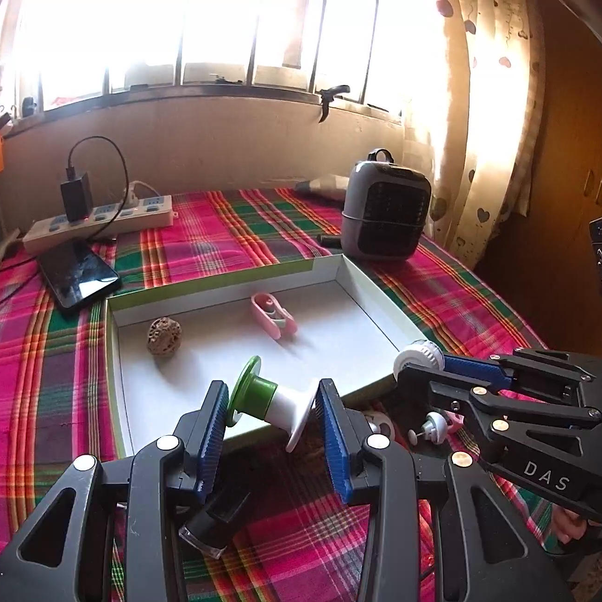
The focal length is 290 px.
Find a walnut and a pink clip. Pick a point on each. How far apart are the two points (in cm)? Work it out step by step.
Walnut: at (163, 335), depth ~ 20.3 cm
Pink clip: at (274, 316), depth ~ 25.3 cm
Gap across the image ~ 8.4 cm
Depth gap = 25.3 - 20.3 = 5.0 cm
Total distance = sqrt(gap across the image**2 + depth gap**2) = sqrt(8.4**2 + 5.0**2) = 9.8 cm
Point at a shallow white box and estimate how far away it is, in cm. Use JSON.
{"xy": [379, 301], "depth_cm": 26.1}
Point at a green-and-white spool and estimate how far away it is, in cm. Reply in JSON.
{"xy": [268, 404], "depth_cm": 11.0}
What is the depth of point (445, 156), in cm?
39.6
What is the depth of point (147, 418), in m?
0.18
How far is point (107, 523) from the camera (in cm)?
5.6
